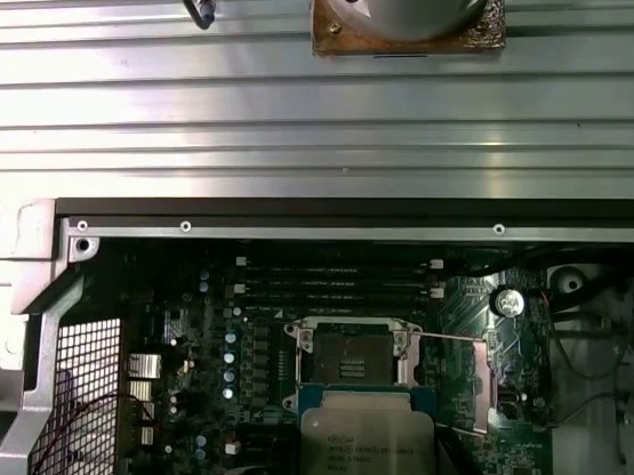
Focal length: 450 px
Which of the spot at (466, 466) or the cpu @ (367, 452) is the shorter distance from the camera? the spot at (466, 466)
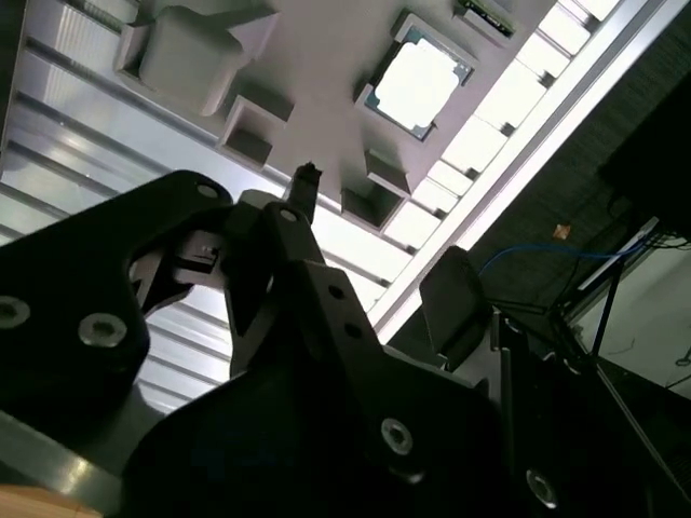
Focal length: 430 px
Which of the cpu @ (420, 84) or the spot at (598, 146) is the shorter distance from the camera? the cpu @ (420, 84)
